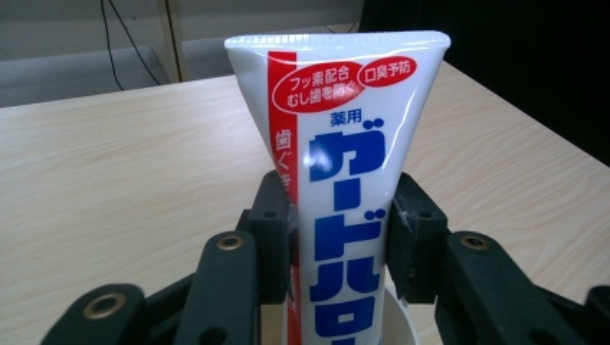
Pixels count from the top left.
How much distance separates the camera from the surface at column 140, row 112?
approximately 34.2 centimeters
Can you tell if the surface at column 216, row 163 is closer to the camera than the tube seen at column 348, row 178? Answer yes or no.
no
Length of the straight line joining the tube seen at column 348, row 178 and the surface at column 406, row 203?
approximately 1.7 centimeters
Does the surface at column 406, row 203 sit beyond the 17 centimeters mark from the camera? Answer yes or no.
no
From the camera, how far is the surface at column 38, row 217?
approximately 24.1 centimeters
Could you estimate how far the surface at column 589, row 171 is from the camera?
approximately 36.8 centimeters
